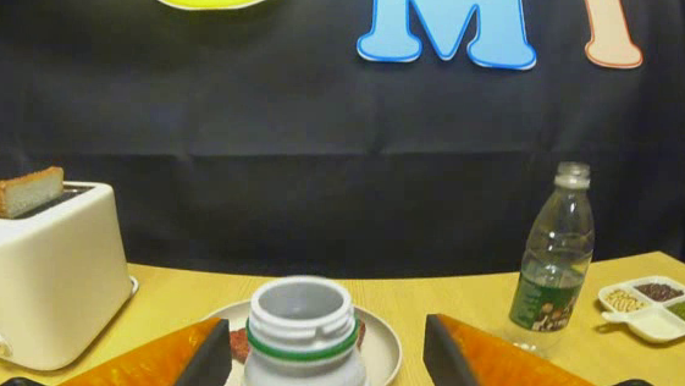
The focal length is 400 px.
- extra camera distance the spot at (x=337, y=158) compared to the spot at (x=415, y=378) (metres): 0.28
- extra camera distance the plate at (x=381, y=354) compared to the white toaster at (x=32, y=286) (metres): 0.10
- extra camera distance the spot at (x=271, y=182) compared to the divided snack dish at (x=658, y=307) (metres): 0.25
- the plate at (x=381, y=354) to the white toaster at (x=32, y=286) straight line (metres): 0.32
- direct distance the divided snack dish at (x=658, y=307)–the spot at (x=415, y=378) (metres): 0.32
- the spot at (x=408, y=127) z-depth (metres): 0.61
